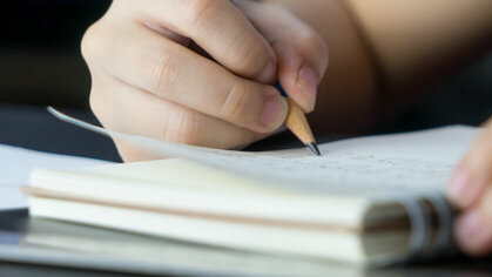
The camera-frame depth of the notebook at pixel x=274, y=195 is 326 mm.
